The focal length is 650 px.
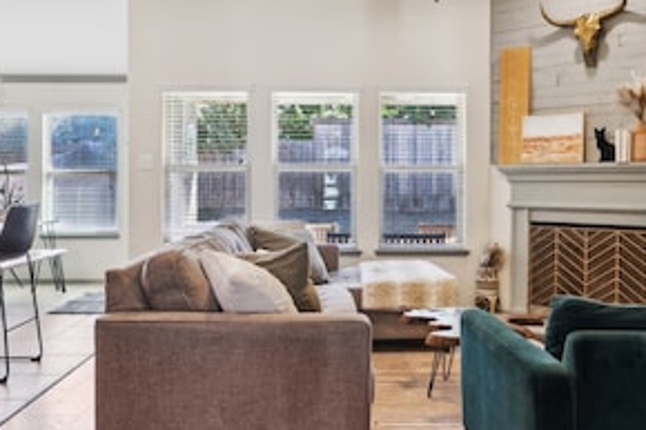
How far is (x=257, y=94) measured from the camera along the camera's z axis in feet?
18.4

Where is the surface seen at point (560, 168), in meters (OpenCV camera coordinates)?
(1.88, -0.38, 5.10)

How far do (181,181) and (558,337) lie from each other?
169 inches

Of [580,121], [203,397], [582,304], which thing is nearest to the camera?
[582,304]

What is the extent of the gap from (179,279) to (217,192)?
3.32 m

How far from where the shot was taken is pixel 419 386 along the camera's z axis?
12.2 ft

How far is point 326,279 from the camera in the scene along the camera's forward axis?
476cm

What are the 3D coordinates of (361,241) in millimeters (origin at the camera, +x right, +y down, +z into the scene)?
(345, 225, 5739)

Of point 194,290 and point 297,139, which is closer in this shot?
point 194,290

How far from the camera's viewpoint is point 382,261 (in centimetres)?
539

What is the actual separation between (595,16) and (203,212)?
11.9 ft

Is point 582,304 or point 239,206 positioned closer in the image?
point 582,304

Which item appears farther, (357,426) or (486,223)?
(486,223)

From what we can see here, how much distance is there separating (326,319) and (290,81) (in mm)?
3582

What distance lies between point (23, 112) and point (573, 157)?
238 inches

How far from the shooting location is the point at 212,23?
555 cm

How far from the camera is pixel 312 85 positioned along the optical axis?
18.4 feet

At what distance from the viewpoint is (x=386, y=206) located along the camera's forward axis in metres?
5.75

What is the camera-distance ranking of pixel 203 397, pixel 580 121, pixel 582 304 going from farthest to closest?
pixel 580 121 → pixel 203 397 → pixel 582 304

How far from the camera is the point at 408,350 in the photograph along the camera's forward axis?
4481 millimetres

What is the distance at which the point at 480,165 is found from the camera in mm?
5628

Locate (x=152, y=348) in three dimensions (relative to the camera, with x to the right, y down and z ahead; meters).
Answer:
(-0.62, 0.48, 2.38)

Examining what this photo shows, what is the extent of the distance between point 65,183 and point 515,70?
524cm
